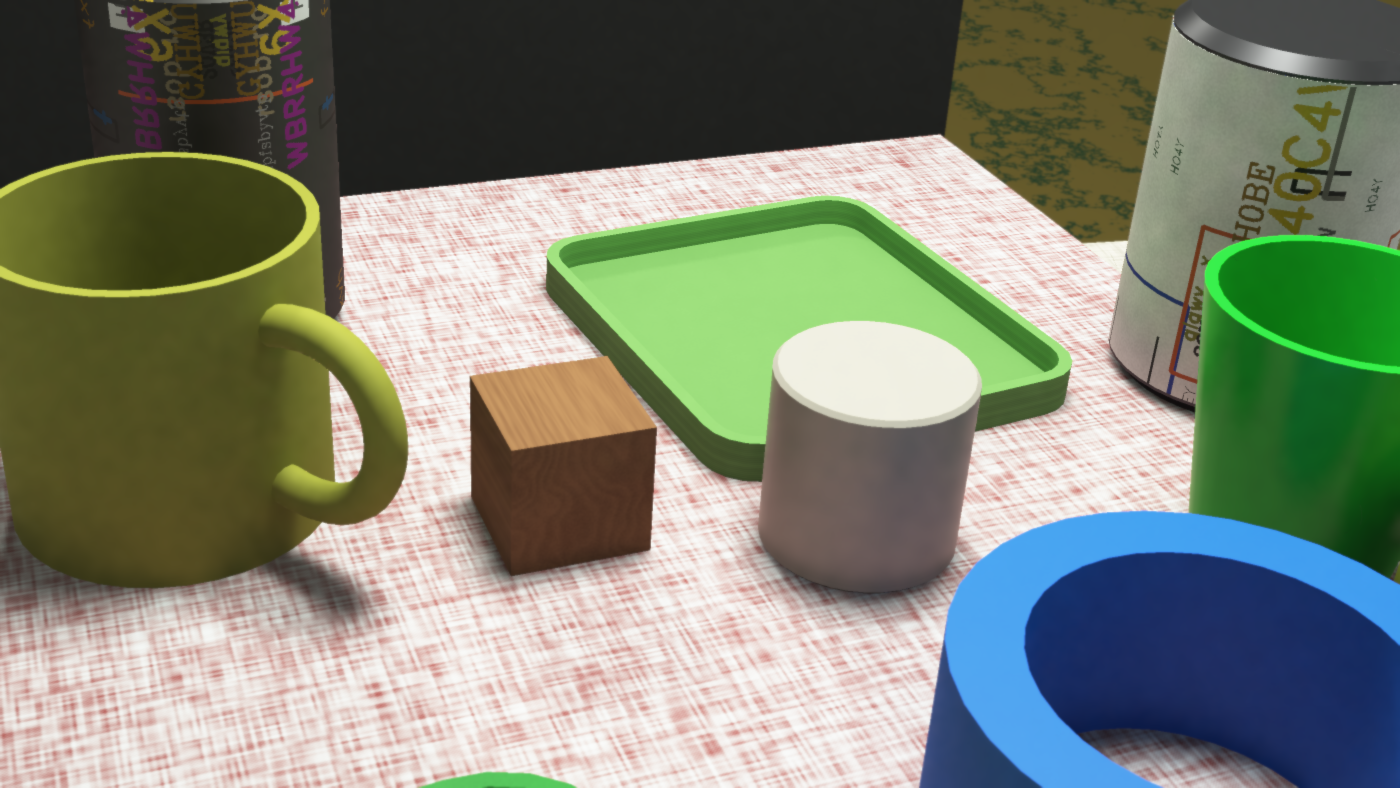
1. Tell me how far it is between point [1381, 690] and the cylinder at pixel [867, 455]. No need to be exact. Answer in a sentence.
I get 12 cm.
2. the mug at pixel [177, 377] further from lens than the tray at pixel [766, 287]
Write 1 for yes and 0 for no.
0
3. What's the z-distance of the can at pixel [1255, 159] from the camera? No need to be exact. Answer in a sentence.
The depth is 46 cm.
